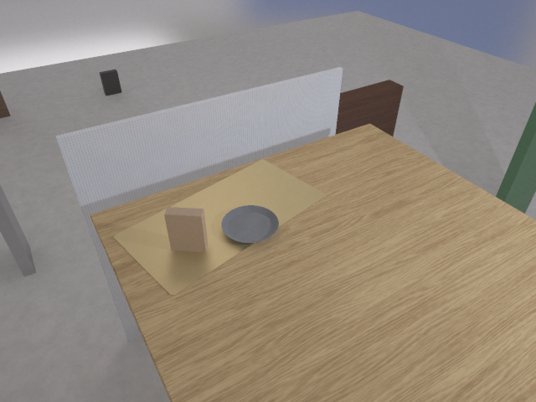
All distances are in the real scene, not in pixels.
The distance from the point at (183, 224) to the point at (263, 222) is 24.7cm.
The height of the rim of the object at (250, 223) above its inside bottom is 1.2cm.
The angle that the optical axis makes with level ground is 38 deg.
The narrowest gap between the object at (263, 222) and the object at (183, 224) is 5.1cm.
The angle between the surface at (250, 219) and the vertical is 90 deg.
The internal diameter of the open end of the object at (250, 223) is 15.8cm.
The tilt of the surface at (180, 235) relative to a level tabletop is 90 deg.
